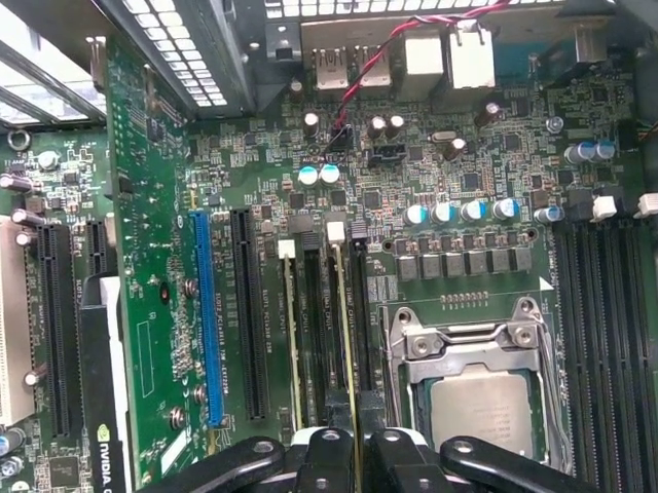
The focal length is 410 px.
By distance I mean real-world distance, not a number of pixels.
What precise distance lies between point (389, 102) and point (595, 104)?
3.87 inches

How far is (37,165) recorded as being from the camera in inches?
7.05

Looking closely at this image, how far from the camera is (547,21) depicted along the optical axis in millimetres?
161

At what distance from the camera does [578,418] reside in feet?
0.599

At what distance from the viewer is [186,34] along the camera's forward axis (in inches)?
4.61

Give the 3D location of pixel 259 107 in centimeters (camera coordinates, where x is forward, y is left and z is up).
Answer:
(18.4, 3.1, 6.6)

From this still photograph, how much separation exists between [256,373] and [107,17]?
0.448 ft

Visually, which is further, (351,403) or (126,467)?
(351,403)

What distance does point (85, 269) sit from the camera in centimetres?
17.8

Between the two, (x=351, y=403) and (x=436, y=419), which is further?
(x=436, y=419)

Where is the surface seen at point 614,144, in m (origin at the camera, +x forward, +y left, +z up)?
(0.189, -0.135, 0.051)

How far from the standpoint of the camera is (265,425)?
0.180 meters

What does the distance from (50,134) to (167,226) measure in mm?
90

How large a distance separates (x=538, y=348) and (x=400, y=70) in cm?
13.5

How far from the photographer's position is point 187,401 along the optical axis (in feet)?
0.477

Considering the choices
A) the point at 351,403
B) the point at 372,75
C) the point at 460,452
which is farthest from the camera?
the point at 372,75

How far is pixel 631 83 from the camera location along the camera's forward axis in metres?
0.191

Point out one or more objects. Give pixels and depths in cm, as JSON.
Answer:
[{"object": "motherboard", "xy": [474, 155], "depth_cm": 18.6}]
